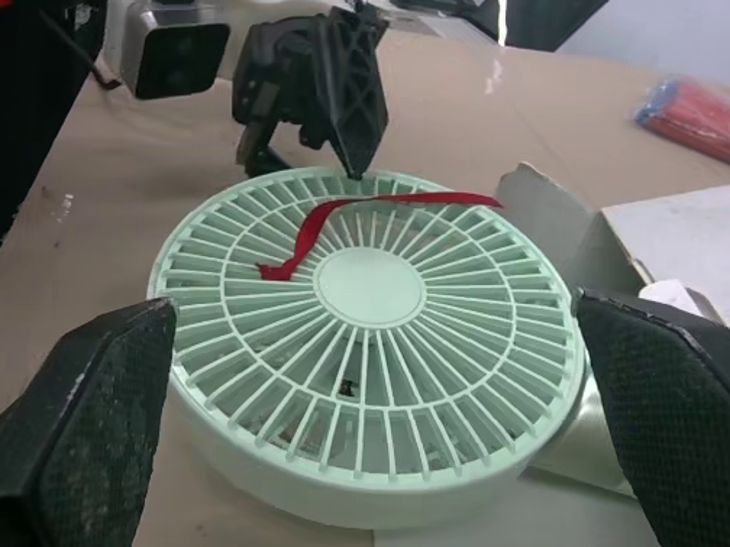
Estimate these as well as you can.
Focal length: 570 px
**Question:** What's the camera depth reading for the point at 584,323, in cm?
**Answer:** ~10.0cm

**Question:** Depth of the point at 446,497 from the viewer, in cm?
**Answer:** ~15.0cm

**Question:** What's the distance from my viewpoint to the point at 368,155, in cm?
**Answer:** ~19.8cm

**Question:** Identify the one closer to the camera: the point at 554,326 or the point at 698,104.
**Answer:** The point at 554,326

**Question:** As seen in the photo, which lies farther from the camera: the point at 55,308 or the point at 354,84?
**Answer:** The point at 55,308

